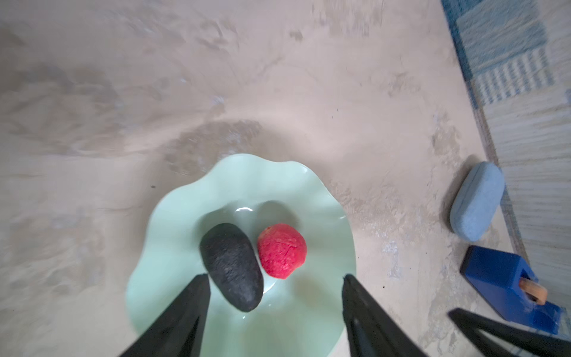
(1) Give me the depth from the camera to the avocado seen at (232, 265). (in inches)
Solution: 8.0
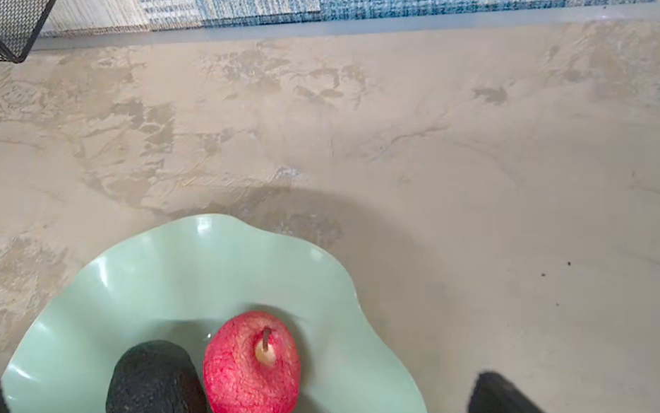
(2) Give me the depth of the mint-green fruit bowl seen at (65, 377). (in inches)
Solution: 10.9
